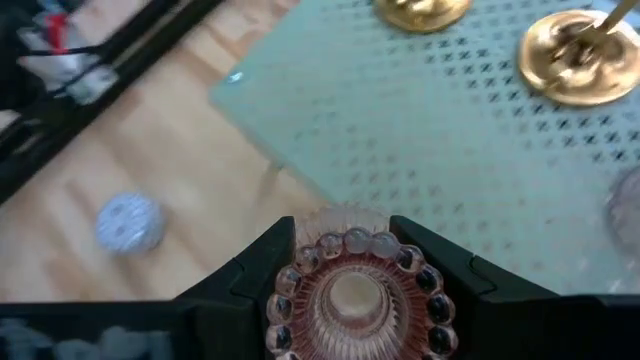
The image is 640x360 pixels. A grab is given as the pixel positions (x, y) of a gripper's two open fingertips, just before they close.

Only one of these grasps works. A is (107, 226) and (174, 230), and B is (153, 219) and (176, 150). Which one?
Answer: A

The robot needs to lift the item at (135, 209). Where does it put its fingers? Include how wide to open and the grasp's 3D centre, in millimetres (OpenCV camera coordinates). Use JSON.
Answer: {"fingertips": [[126, 264], [154, 190]], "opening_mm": 82, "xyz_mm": [-194, 51, 352]}

